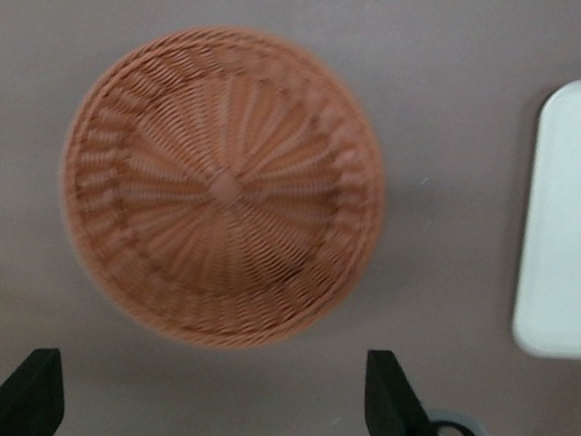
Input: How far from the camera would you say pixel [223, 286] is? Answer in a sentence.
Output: Looking through the camera, pixel [223, 286] is about 52.3cm away.
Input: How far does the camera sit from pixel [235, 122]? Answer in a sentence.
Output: The distance between the lens and pixel [235, 122] is 48.8cm.
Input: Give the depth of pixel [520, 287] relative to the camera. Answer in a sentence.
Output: The distance from the camera to pixel [520, 287] comes out to 52.7cm.
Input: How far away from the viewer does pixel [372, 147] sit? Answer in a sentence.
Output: The distance from the camera to pixel [372, 147] comes out to 44.6cm.
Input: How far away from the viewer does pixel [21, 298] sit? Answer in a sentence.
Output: Relative to the camera, pixel [21, 298] sits at a depth of 55.2cm.
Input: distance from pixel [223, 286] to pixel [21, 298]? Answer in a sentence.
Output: Pixel [21, 298] lies at a distance from pixel [223, 286] of about 22.9cm.
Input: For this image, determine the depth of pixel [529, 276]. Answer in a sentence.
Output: The camera is separated from pixel [529, 276] by 52.4cm.
